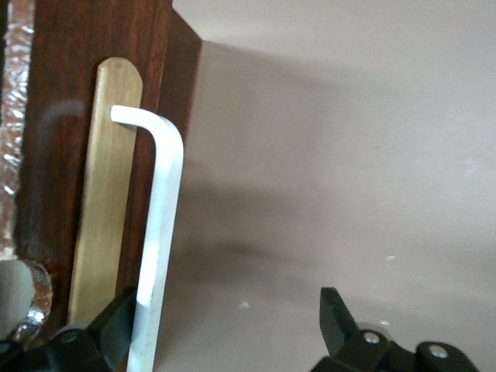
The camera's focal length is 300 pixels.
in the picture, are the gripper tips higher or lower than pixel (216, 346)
higher
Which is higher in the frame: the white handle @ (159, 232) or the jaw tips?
the white handle @ (159, 232)
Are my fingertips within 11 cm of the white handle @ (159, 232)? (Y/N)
Y
